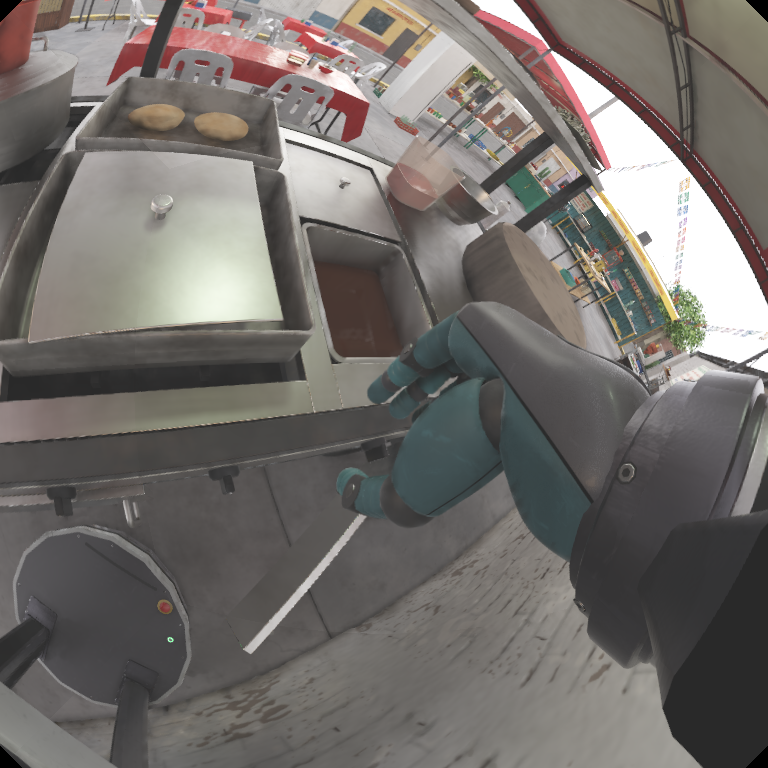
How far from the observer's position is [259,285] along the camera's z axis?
0.928 feet

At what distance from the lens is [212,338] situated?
248 mm

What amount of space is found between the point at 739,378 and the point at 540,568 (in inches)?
57.74

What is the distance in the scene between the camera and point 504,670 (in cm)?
59.2

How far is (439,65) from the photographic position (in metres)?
3.37

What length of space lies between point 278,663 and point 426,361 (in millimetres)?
1430

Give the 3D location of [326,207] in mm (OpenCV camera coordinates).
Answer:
(-108, -331, 527)

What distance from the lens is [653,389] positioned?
9.472 ft

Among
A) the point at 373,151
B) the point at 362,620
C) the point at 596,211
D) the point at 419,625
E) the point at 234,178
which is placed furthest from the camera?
the point at 596,211

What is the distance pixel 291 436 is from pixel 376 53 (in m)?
17.49

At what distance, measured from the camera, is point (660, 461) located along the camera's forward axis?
33mm

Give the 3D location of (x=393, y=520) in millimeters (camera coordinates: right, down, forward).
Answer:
(3, 47, 102)

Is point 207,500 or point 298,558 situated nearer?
point 298,558

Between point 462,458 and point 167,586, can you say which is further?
point 167,586

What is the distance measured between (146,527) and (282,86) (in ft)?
8.00

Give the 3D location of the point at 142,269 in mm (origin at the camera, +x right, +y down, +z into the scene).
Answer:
(-214, -101, 212)

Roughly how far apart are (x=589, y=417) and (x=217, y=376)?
457mm

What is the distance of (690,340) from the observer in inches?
422.75

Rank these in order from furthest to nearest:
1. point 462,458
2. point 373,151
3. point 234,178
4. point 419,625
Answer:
point 373,151
point 419,625
point 234,178
point 462,458

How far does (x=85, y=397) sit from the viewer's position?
0.21 m

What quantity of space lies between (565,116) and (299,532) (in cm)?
169.8

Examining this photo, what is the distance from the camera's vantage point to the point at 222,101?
40.4cm

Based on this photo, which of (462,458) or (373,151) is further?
(373,151)
